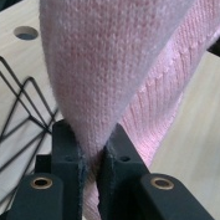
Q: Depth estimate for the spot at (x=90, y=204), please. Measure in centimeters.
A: around 13 cm
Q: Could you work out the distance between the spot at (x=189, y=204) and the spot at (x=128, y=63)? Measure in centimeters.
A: around 4 cm
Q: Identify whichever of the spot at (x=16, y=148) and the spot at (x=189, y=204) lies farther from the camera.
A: the spot at (x=16, y=148)
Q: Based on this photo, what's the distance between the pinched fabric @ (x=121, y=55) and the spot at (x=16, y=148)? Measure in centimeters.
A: around 31 cm
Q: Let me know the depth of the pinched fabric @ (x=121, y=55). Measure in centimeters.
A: around 8 cm
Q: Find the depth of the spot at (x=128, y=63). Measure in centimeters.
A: around 8 cm
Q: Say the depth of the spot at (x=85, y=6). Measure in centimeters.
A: around 7 cm
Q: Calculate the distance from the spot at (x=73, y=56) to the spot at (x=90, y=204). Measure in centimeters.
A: around 8 cm
